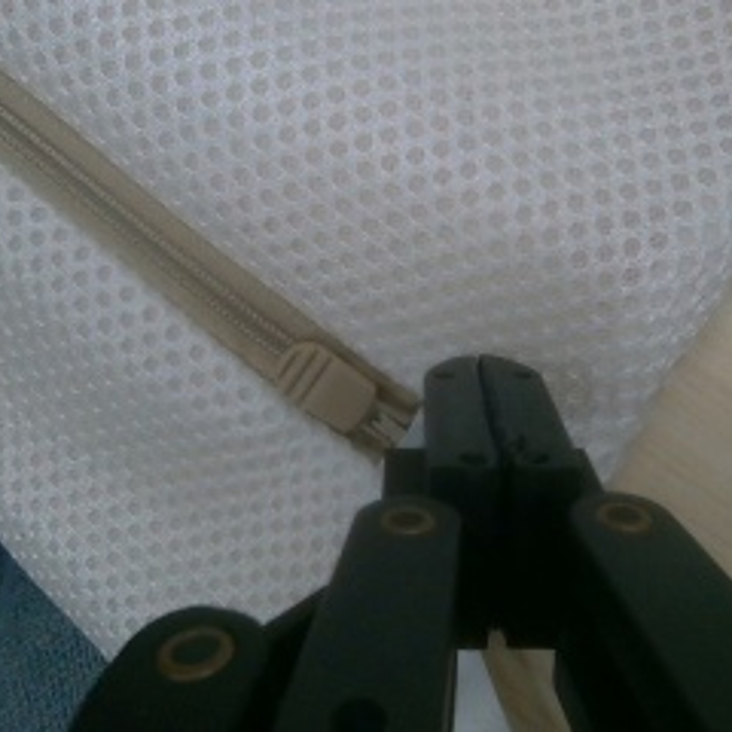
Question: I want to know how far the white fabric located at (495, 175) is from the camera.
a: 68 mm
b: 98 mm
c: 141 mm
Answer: b: 98 mm

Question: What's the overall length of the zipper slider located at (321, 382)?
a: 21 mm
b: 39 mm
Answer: a: 21 mm

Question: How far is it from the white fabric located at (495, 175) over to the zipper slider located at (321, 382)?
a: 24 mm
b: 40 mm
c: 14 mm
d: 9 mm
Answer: b: 40 mm

